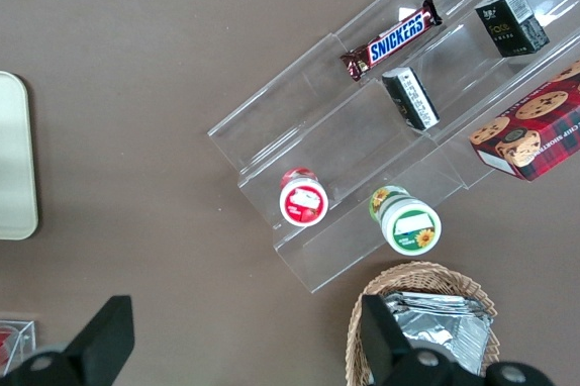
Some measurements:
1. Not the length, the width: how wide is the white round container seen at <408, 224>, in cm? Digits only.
4.8
